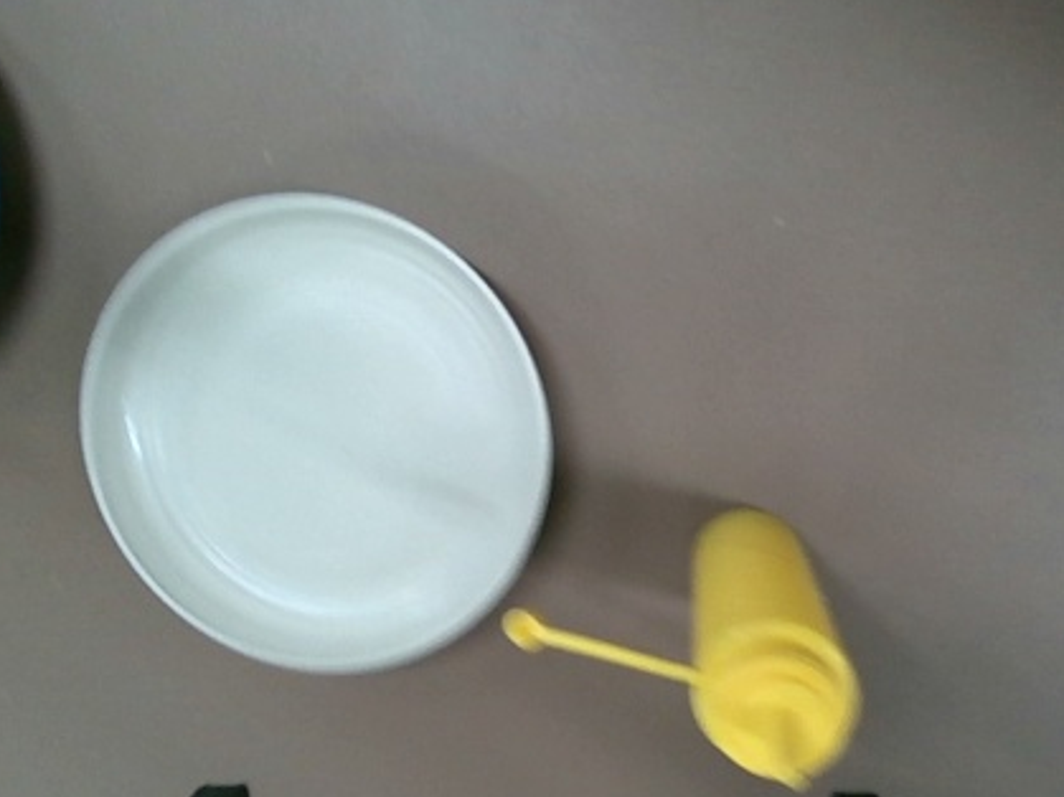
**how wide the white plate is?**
20.2 cm

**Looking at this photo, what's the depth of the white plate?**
42.3 cm

